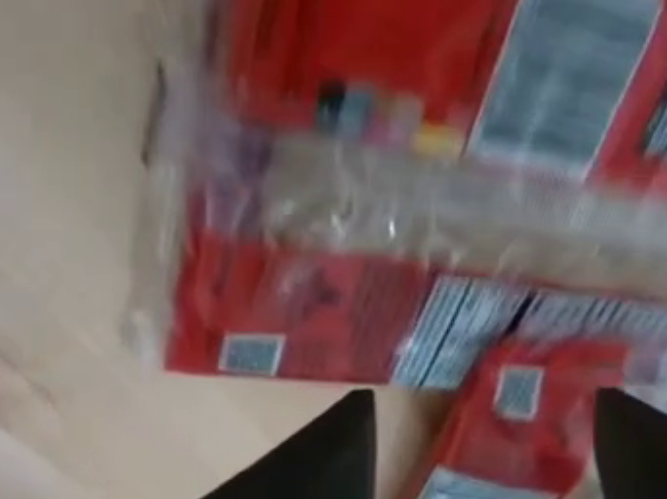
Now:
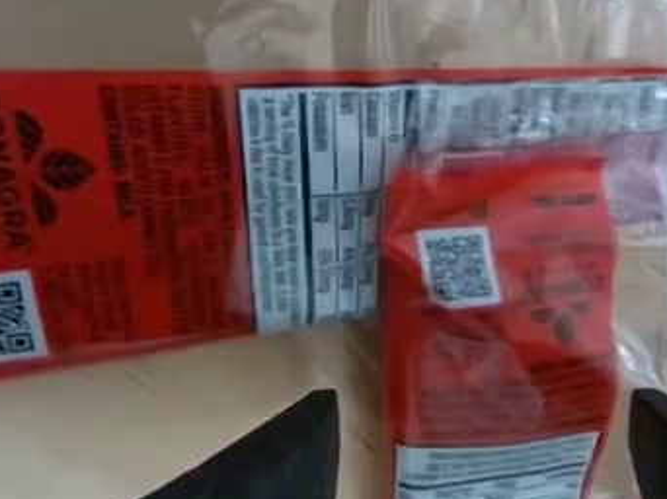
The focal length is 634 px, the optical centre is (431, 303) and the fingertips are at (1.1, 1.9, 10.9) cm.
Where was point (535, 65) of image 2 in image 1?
[614, 288]
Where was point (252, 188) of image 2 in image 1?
[421, 322]
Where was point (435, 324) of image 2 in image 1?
[488, 409]
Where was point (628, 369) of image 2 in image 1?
[590, 469]
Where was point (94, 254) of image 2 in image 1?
[321, 337]
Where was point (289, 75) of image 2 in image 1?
[468, 274]
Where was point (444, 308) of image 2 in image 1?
[500, 411]
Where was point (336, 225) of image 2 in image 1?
[457, 347]
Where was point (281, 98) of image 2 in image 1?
[458, 284]
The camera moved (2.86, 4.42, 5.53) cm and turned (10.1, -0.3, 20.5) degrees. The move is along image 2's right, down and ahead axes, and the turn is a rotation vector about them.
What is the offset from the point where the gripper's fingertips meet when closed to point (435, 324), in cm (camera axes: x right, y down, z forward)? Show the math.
Match in image 1: (488, 409)
Lens distortion: small
Corrected for the turn = (488, 409) rotated by (-10.1, 0.3, -20.5) degrees = (549, 497)
Parallax in y = 497 - 324 = 173 px
Pixels from centre = 497 - 303 = 194 px
Depth = (focal length × move down - pixels from centre × move ahead) / parallax = (634 × 4.42 - 194 × 5.53) / 173 = (2802.28 - 1072.82) / 173 = 1729.46 / 173 = 10.0 cm
Right of the camera = (x - centre x) × depth / focal length = (435 - 431) × 10.0 / 634 = 0.1 cm
Down from the camera = (y - centre y) × depth / focal length = (324 - 303) × 10.0 / 634 = 0.3 cm
From the fingertips = (right, down, depth) - fingertips = (0.1, 0.3, 10.0) - (1.1, 1.9, 10.9) = (-1.0, -1.6, -0.9) cm
Between the fingers? maybe
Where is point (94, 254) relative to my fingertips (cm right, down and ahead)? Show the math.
Match in image 1: (321, 337)
Lens distortion: small
Corrected for the turn = (321, 337) rotated by (-10.1, 0.3, -20.5) degrees = (361, 486)
Parallax in x = 361 - 94 = 267 px
Pixels from centre = 361 - 431 = -70 px
Depth = (focal length × move right - pixels from centre × move ahead) / parallax = (634 × 2.86 - (-70) × 5.53) / 267 = (1813.24 - (-387.1)) / 267 = 2200.34 / 267 = 8.2 cm
Right of the camera = (x - centre x) × depth / focal length = (94 - 431) × 8.2 / 634 = -4.4 cm
Down from the camera = (y - centre y) × depth / focal length = (254 - 303) × 8.2 / 634 = -0.6 cm
From the fingertips = (right, down, depth) - fingertips = (-4.4, -0.6, 8.2) - (1.1, 1.9, 10.9) = (-5.5, -2.5, -2.7) cm
Between the fingers? no
